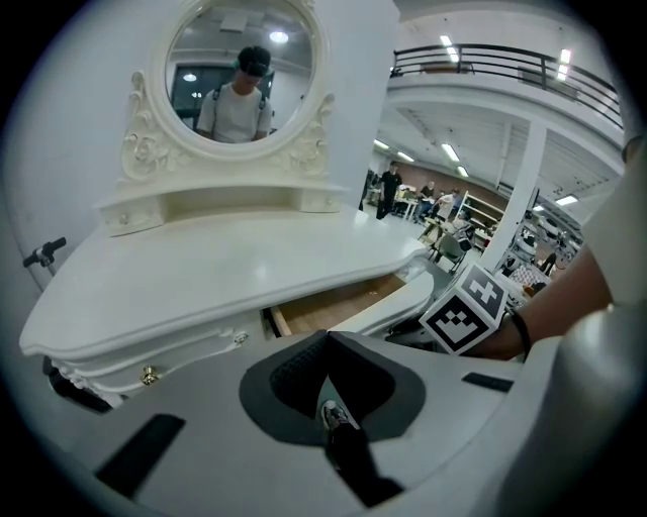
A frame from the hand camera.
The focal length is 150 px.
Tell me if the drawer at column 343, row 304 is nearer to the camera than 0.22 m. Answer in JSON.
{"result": false}
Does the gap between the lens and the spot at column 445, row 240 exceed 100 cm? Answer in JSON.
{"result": true}
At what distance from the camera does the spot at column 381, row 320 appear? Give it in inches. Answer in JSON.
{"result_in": 9.0}
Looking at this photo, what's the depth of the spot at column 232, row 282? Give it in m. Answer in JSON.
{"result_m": 0.182}
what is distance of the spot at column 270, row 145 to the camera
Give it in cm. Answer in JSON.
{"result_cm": 39.5}
